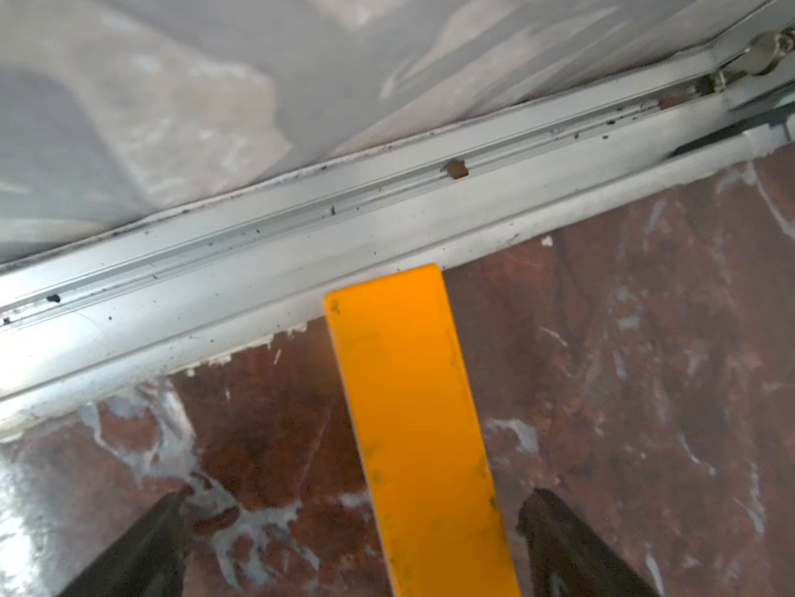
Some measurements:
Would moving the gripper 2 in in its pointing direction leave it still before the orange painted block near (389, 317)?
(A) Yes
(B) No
(B) No
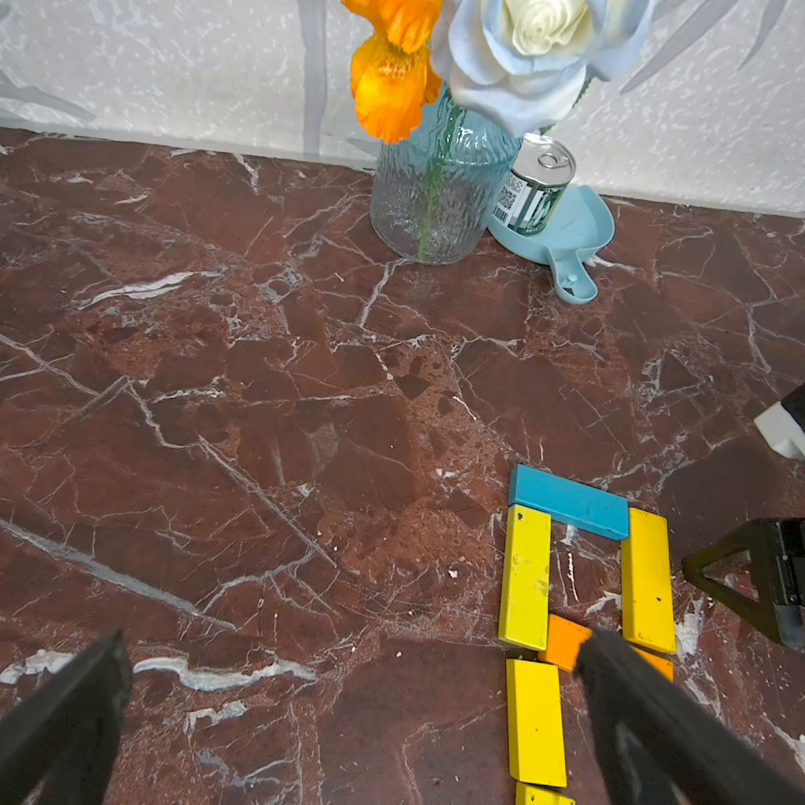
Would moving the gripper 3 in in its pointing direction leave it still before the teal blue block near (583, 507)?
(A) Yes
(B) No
(A) Yes
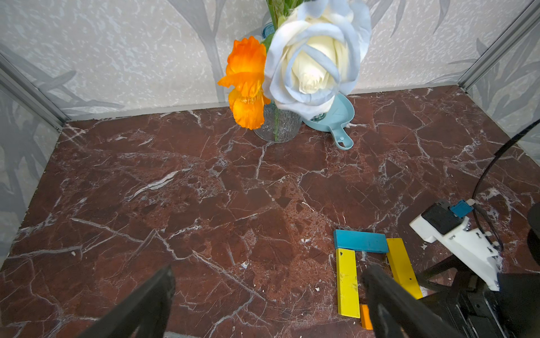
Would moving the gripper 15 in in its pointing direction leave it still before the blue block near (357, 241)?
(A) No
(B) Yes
(A) No
